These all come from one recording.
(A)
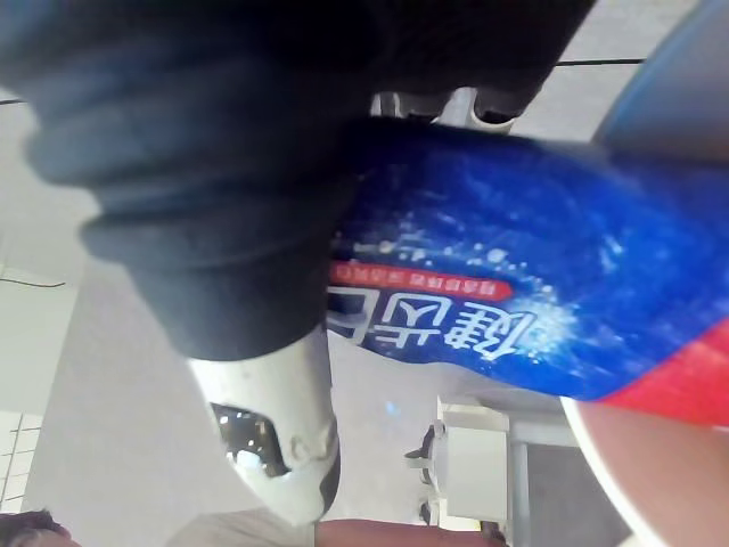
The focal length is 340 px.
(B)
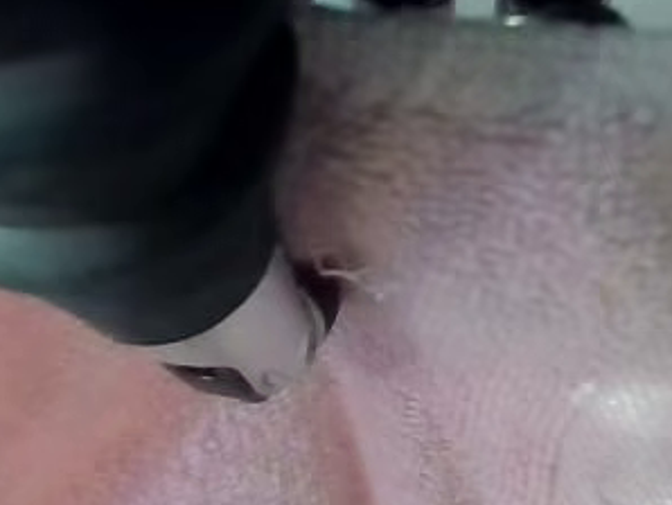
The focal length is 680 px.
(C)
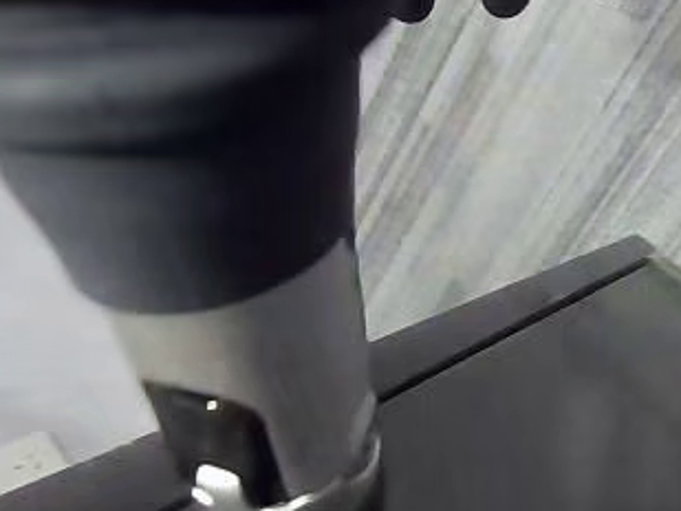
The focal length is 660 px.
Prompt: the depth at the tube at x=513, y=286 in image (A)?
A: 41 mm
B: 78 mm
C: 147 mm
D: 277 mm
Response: B: 78 mm

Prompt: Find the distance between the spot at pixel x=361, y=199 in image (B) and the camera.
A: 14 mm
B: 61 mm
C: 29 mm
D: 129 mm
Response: D: 129 mm

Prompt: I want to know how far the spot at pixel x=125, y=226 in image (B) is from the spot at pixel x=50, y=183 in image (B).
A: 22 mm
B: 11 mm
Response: B: 11 mm

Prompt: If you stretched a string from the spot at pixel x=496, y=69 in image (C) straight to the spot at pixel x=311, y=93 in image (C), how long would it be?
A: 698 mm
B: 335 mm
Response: A: 698 mm

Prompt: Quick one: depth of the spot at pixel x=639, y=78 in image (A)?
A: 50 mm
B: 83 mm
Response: B: 83 mm

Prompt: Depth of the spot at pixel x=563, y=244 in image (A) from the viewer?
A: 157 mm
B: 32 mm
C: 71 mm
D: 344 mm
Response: C: 71 mm

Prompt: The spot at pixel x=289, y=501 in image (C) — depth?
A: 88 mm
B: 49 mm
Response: A: 88 mm

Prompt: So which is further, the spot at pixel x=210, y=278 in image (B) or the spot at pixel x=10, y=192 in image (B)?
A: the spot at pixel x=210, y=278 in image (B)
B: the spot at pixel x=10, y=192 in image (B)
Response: A: the spot at pixel x=210, y=278 in image (B)

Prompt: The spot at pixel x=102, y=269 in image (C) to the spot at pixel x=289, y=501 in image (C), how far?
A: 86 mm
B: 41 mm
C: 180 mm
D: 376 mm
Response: B: 41 mm

